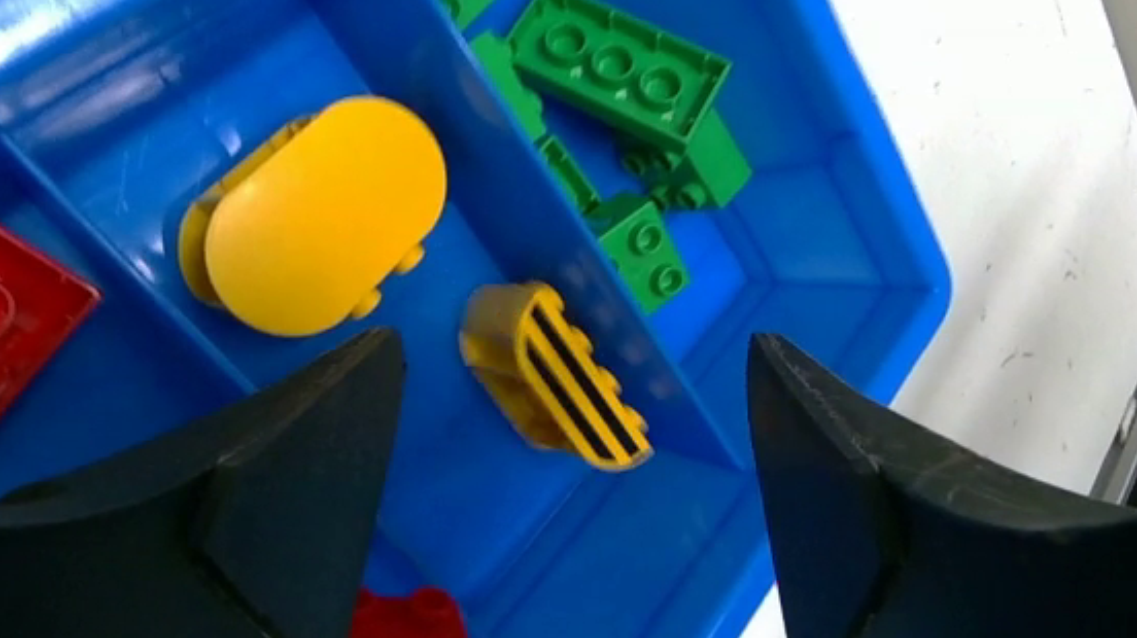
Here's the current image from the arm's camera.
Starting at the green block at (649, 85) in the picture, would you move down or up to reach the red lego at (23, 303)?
Down
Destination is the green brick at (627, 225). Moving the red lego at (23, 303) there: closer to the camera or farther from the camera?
Farther
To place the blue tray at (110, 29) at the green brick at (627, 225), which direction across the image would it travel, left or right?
Right
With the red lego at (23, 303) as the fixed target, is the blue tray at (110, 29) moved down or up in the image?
Down
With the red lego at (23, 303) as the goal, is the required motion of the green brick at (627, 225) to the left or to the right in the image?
Left
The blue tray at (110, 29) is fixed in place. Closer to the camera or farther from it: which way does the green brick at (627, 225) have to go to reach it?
Closer
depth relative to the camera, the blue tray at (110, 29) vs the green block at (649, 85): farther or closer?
Closer
